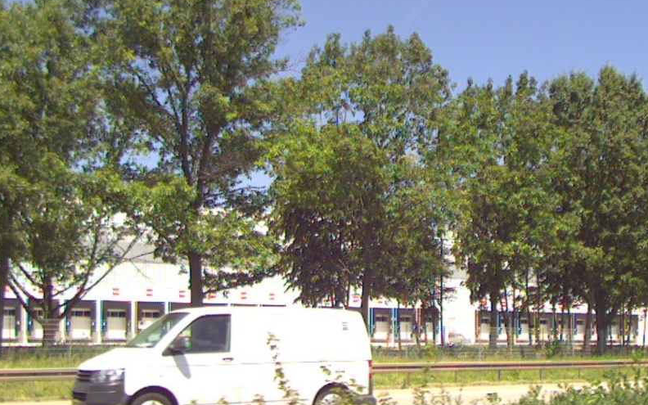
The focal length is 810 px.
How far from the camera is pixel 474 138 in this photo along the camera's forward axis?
47.6m

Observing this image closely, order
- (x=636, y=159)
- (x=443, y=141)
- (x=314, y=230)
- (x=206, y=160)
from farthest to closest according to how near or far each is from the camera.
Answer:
(x=636, y=159), (x=314, y=230), (x=443, y=141), (x=206, y=160)

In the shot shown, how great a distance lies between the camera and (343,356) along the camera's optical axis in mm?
13036

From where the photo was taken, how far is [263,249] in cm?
3651

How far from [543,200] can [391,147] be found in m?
9.17

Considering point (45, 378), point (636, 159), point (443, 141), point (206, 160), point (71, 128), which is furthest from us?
point (636, 159)

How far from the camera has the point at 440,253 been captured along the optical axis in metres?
58.5

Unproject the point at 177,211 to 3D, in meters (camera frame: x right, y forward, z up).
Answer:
(-6.20, 34.72, -0.41)

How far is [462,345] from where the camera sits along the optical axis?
1436 centimetres

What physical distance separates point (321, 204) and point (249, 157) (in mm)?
13033

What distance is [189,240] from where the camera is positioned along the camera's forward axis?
114 ft

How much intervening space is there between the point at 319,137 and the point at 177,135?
25.7 ft

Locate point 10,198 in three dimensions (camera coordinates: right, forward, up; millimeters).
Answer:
(-13916, 36370, 97)

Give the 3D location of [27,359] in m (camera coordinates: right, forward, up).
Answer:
(-9.46, 25.50, -4.82)

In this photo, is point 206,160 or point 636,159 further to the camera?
point 636,159

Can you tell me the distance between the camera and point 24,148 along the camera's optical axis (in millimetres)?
33462

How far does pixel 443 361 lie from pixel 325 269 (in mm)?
37597

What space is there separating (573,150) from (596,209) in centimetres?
824

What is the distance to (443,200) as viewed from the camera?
40702 millimetres

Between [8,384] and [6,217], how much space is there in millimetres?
9886

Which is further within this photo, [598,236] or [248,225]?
[598,236]

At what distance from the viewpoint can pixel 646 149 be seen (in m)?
48.7

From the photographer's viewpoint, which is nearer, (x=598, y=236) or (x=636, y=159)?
(x=598, y=236)
